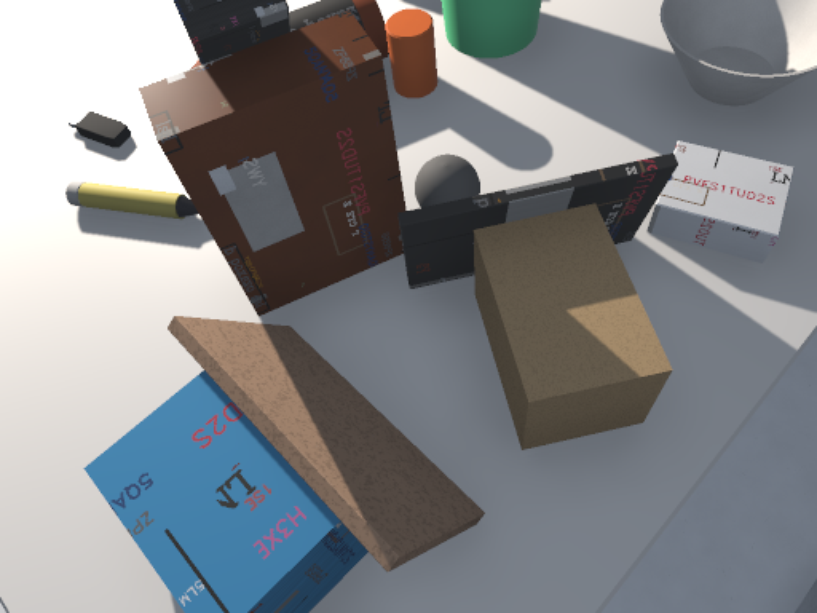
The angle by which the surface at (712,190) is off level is 0 deg.
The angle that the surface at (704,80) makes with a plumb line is 32 deg.
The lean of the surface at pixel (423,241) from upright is 12 deg.
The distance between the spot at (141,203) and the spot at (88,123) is 10.3 centimeters.
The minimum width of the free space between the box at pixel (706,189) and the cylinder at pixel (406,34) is 17.1 centimeters.
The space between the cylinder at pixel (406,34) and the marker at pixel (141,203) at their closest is 15.9 centimeters.
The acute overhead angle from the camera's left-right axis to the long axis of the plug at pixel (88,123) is 27 deg.
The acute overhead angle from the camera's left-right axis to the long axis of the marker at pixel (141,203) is 13 deg.
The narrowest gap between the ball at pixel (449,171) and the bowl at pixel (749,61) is 14.6 centimeters.
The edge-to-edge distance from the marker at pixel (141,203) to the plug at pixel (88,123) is 4.2 centimeters.
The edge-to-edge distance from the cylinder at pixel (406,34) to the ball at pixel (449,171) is 8.6 centimeters.
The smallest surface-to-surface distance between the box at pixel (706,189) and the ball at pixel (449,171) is 10.0 centimeters.
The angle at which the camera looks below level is 58 deg.
